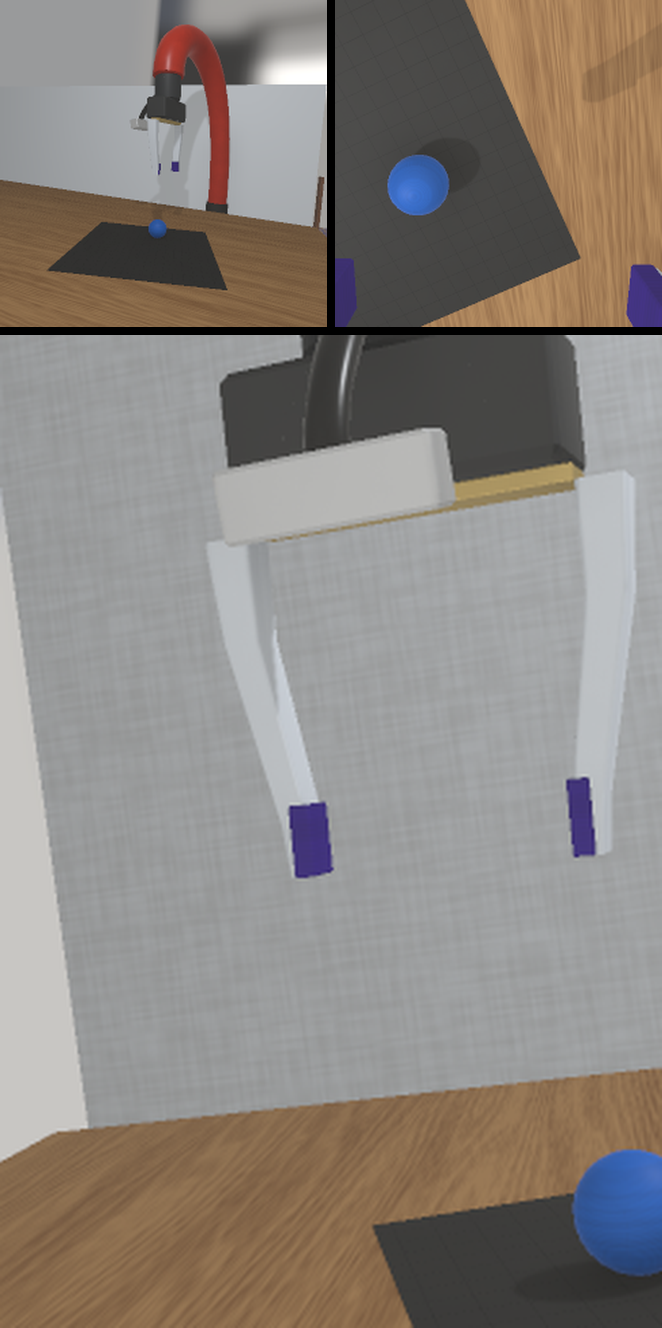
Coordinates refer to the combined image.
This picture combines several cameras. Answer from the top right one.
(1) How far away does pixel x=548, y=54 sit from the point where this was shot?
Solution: Somewhere near 9.7 inches.
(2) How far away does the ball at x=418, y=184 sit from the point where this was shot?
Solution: Somewhere near 9.0 inches.
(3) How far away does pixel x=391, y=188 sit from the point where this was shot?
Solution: Somewhere near 9.2 inches.
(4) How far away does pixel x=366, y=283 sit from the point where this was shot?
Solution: Somewhere near 11.6 inches.
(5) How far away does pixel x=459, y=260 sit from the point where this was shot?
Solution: Somewhere near 11.6 inches.
